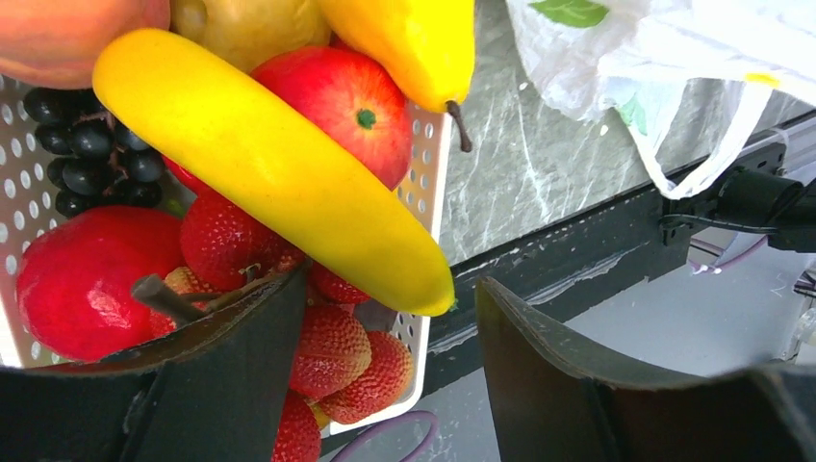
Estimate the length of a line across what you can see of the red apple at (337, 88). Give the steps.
Actual span: about 6.2 cm
Edges: (293, 52), (411, 149)
Span in pixels = sqrt((411 - 293)^2 + (149 - 52)^2) = 153 px
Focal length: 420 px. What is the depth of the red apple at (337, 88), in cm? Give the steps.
Depth = focal length * actual span / span in pixels = 420 * 6.2 / 153 = 17.0 cm
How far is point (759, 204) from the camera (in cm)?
43.3
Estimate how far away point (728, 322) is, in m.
0.630
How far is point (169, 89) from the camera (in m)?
0.120
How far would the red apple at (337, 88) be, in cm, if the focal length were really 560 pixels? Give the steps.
Depth = focal length * actual span / span in pixels = 560 * 6.2 / 153 = 22.7 cm
